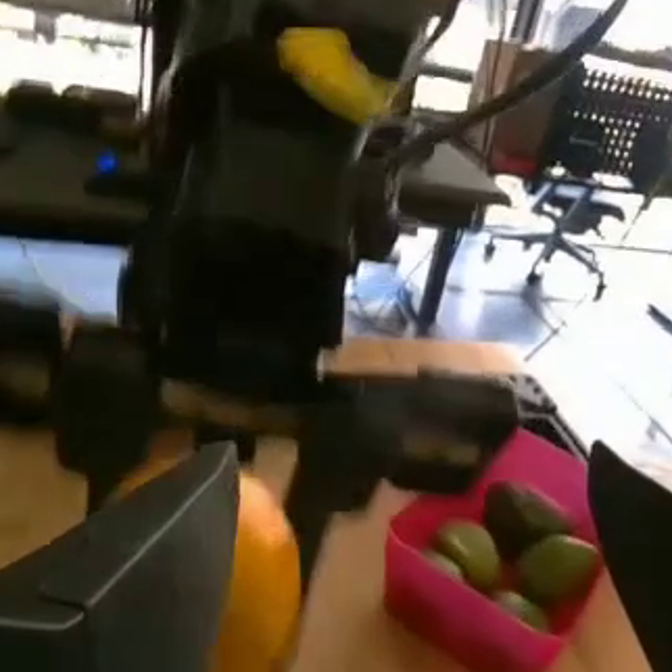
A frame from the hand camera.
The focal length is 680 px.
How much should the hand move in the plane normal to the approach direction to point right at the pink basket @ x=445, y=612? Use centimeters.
The sideways and vertical offset from the gripper's axis to the pink basket @ x=445, y=612 is 3.9 centimeters to the right and 23.8 centimeters down.
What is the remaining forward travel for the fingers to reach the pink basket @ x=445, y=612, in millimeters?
237 millimeters ahead.
